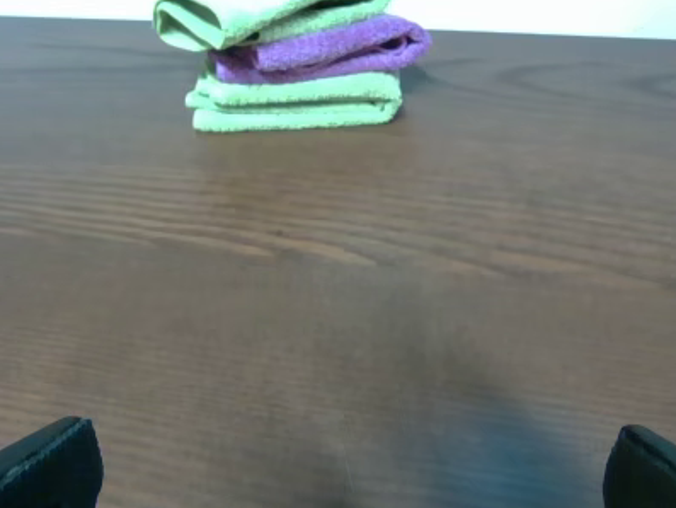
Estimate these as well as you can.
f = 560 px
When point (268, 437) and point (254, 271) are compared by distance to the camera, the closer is point (268, 437).
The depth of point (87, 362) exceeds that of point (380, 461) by 44mm.
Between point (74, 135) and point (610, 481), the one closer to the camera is point (610, 481).
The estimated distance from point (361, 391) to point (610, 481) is 176mm.
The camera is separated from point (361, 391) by 264mm.
